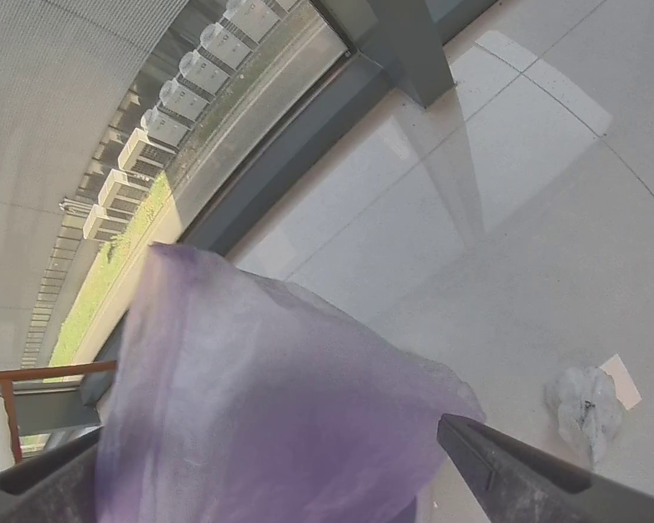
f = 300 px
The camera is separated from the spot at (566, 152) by 34.3 cm.
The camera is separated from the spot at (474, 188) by 40.3 cm.
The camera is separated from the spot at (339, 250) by 49.5 cm.
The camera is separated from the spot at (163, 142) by 48.2 cm.
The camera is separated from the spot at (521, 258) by 36.3 cm.
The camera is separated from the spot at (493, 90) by 39.9 cm.
